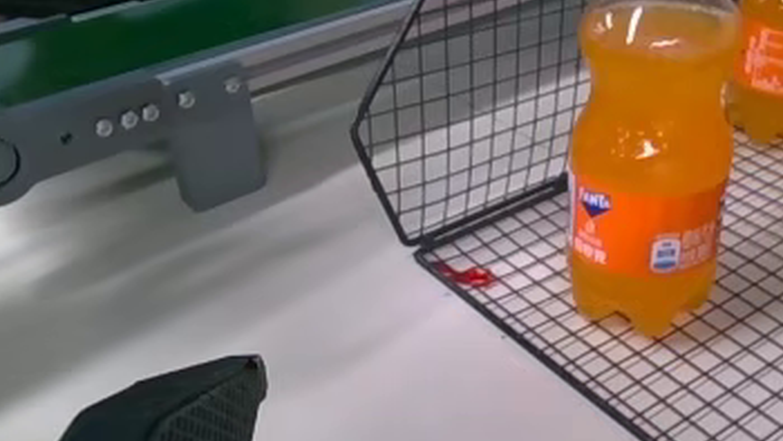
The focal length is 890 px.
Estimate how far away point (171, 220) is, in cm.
43.0
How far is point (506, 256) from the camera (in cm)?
40.6
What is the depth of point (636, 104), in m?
0.307
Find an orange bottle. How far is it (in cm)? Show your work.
Location: (658, 34)
Edge pixels: (583, 113), (724, 118)
Size in pixels = sqrt((724 - 583)^2 + (118 - 113)^2) = 141 px
Physical size ≈ 5.0 cm
Distance from the camera = focal length * physical size / size in pixels = 890 * 5.0 / 141 = 31.6 cm
